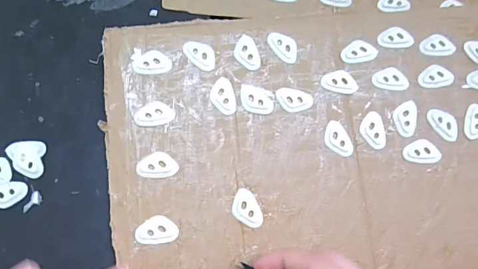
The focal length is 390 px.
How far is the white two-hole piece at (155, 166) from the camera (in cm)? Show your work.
Edge pixels: (135, 166), (179, 166)
Physical size: about 2.8 cm
Apparent size = 179 - 135 = 44 px
Distance = focal length * physical size / apparent size = 390 * 2.8 / 44 = 24.8 cm
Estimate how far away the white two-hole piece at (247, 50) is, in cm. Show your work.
Edge pixels: (247, 35), (247, 69)
Physical size: about 2.4 cm
Apparent size = 69 - 35 = 34 px
Distance = focal length * physical size / apparent size = 390 * 2.4 / 34 = 27.5 cm
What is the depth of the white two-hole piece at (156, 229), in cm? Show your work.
Edge pixels: (134, 234), (179, 229)
Physical size: about 2.9 cm
Apparent size = sqrt((179 - 134)^2 + (234 - 229)^2) = 45 px
Distance = focal length * physical size / apparent size = 390 * 2.9 / 45 = 25.1 cm
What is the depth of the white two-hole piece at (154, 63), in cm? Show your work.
Edge pixels: (131, 63), (172, 63)
Physical size: about 2.8 cm
Apparent size = 172 - 131 = 41 px
Distance = focal length * physical size / apparent size = 390 * 2.8 / 41 = 26.6 cm
